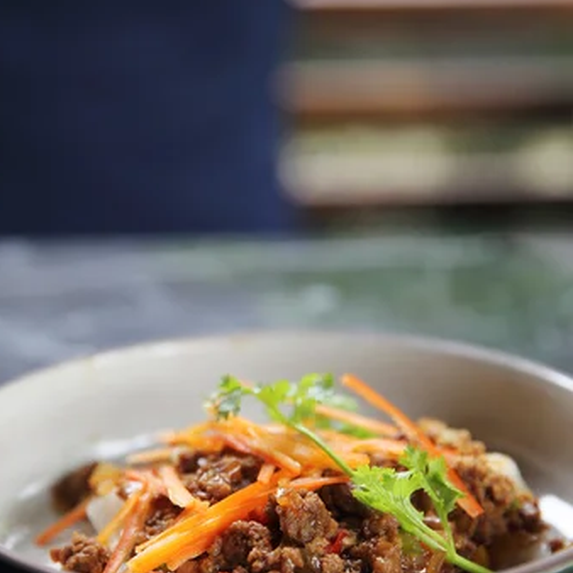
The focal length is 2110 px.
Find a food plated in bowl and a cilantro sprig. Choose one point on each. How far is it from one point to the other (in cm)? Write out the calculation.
Food plated in bowl: pixel (300, 500), depth ≈ 50.6 cm
Cilantro sprig: pixel (363, 475), depth ≈ 50.4 cm
Difference across the image ≈ 1.6 cm
Depth difference = 50.6 - 50.4 = 0.2 cm
Total distance = √(difference across the image² + depth difference²) = √(1.6² + 0.2²) = 1.6 cm
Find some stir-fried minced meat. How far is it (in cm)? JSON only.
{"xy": [331, 528], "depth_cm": 50.8}
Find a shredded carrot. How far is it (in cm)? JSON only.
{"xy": [197, 531], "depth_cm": 50.5}
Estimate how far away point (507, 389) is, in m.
0.61
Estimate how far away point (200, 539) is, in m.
0.51
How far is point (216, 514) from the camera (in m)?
0.51
